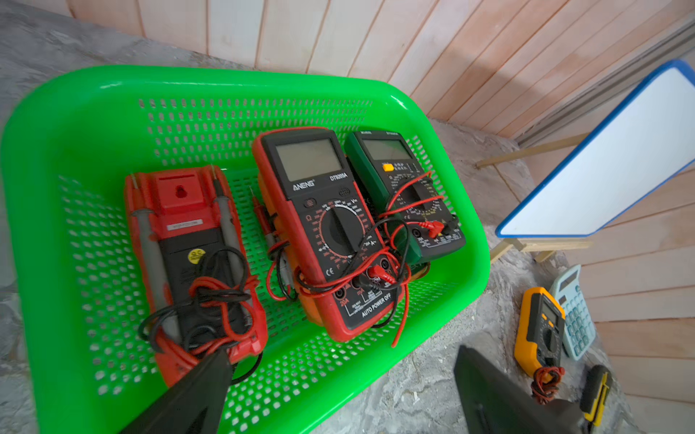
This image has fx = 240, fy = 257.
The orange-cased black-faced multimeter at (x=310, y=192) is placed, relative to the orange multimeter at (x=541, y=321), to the left in this shot.
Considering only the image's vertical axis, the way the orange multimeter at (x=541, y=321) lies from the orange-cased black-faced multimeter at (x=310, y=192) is down.
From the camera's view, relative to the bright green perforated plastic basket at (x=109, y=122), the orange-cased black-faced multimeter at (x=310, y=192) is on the right.
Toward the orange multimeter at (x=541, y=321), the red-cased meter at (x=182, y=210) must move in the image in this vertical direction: down.
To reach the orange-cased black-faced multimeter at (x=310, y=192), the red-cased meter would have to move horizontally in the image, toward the right.
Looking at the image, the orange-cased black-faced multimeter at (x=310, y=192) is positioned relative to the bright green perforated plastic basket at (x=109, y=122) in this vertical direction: down.
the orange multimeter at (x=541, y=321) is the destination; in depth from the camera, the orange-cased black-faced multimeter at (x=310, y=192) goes farther
